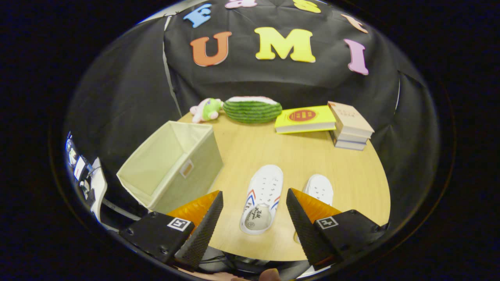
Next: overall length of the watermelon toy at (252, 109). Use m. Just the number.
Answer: 0.297
